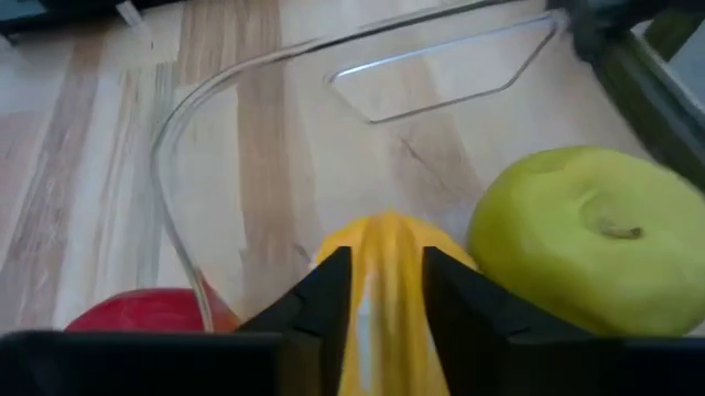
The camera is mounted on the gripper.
1. Should the gripper translate right or left in the image frame to decrease separation from the green apple at 583,238?
right
2. Is the red apple at 144,310 within 0.03 m of the gripper fingertips along a straight line? Write 1 for yes and 0 for no.
0
3. Which direction in the image, down or up, should the green apple at 583,238 be moved toward the red apple at 144,310?
down
